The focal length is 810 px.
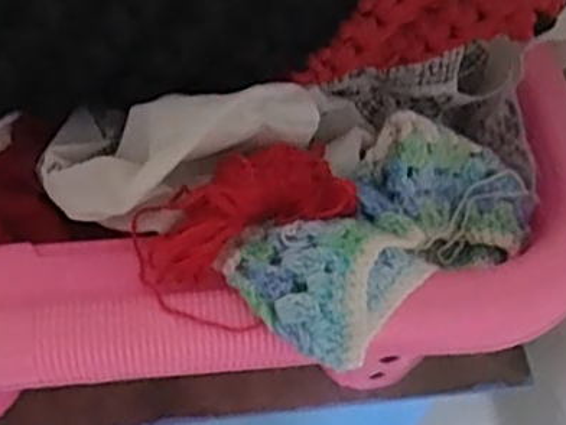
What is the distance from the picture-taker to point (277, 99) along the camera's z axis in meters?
0.325

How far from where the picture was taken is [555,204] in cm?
35.8

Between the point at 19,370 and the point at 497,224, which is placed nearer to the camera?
the point at 19,370

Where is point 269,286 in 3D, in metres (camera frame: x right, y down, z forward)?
(-0.005, 0.028, 0.307)

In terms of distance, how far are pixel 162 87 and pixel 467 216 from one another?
151 millimetres

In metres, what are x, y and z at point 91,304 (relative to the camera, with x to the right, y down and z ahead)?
(-0.074, 0.035, 0.310)

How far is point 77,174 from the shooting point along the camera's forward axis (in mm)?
313

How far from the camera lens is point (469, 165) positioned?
0.381 metres

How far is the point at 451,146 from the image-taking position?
372mm

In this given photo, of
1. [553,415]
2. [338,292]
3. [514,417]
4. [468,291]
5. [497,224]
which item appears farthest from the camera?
[514,417]

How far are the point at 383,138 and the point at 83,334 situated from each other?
0.505 ft

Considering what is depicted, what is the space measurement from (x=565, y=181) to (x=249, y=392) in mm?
243

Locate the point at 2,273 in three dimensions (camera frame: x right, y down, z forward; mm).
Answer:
(-112, 24, 319)

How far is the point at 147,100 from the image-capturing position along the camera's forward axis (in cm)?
32.2

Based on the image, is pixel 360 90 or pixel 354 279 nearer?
pixel 354 279

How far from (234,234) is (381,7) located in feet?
0.356

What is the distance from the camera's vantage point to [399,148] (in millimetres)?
353

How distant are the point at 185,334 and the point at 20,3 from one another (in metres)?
0.142

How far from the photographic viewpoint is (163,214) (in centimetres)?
32.5

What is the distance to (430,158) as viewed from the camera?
35.8 centimetres

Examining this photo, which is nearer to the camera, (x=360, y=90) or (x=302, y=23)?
(x=302, y=23)

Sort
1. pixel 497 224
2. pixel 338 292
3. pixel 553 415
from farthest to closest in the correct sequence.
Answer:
1. pixel 553 415
2. pixel 497 224
3. pixel 338 292

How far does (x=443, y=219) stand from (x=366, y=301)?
0.082 meters
